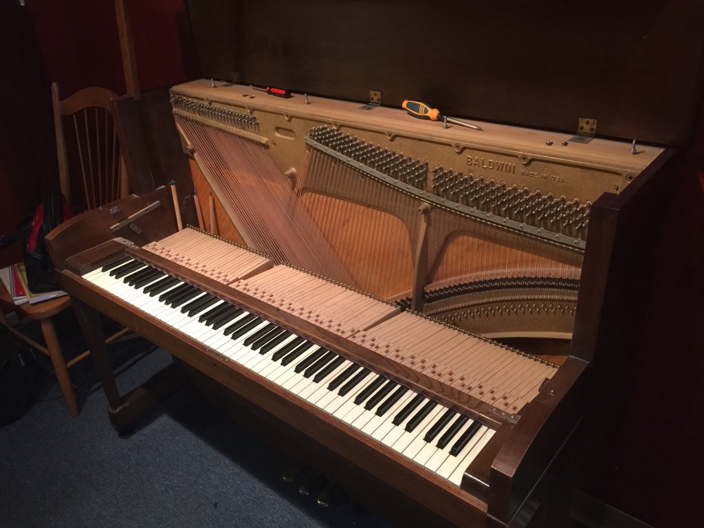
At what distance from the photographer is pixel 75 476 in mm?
2619

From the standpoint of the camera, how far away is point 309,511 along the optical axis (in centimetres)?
238

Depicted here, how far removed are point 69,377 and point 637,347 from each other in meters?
2.51

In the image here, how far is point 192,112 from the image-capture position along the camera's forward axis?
2.23m

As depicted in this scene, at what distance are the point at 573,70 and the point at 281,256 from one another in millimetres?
1185

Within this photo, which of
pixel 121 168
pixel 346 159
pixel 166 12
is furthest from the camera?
pixel 121 168

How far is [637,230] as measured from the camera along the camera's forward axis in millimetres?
1347

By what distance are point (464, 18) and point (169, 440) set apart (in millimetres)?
2211

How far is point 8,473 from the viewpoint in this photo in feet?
8.77

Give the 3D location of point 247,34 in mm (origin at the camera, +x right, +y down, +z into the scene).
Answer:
(-363, -794, 2072)

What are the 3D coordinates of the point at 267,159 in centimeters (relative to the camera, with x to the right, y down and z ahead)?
(-29, -35, 204)

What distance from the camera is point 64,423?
2918 millimetres

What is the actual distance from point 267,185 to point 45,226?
1.38m

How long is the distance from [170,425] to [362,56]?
197cm

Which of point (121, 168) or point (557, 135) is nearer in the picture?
point (557, 135)

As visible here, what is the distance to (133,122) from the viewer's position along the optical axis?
2283 millimetres

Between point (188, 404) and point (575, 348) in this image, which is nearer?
point (575, 348)

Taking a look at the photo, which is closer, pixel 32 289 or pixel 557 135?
pixel 557 135

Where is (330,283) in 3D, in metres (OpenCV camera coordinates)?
(-0.07, 0.07, 2.03)

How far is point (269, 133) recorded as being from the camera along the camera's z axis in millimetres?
1983

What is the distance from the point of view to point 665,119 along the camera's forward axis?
4.40 feet

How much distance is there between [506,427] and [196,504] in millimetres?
1574

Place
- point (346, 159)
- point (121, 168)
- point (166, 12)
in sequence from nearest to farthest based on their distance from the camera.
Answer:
point (346, 159) → point (166, 12) → point (121, 168)
